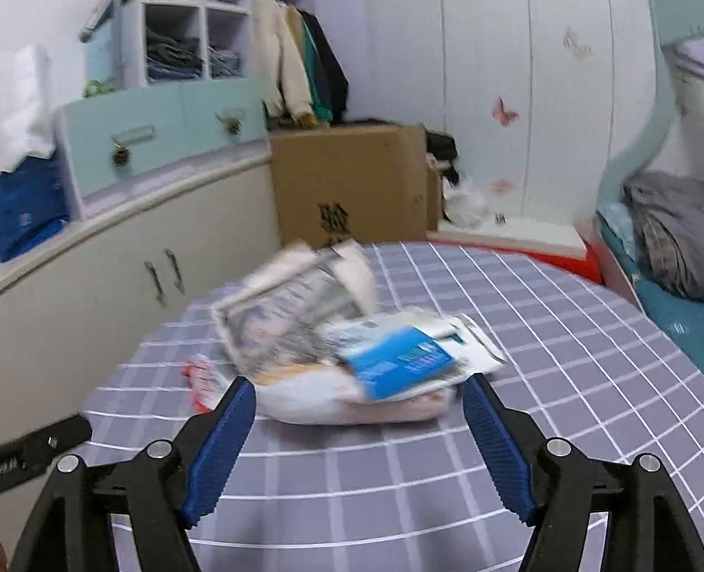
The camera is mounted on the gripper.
* **more remote of pixel [285, 556] and pixel [205, 253]:** pixel [205, 253]
* **more remote of pixel [510, 210] and pixel [94, 296]:** pixel [510, 210]
* **more remote of pixel [170, 213] and pixel [230, 47]:** pixel [230, 47]
* **depth of pixel [168, 162]:** 32.6 inches
* **straight-line distance pixel [168, 162] to pixel [94, 296]:** 17.1 inches
* **3D distance between pixel [510, 210] and pixel [170, 213]:** 56.0 inches
* **true distance pixel [205, 253] to pixel [285, 556]:** 34.9 inches
